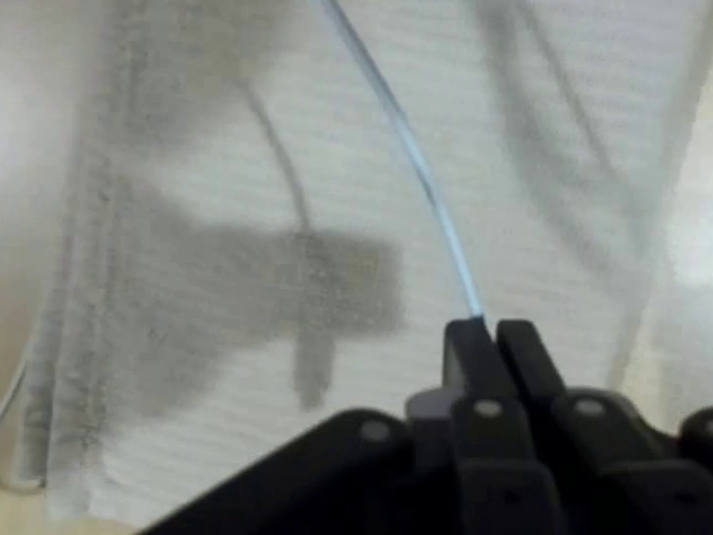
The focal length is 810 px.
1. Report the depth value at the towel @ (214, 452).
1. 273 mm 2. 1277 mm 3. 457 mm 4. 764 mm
1
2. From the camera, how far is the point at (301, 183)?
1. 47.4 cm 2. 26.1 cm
2
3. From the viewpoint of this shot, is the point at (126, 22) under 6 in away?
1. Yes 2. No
2
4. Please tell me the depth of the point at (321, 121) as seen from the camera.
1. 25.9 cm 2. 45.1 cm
1
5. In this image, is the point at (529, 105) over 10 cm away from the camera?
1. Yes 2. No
1
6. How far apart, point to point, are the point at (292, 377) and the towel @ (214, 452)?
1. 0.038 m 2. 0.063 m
1
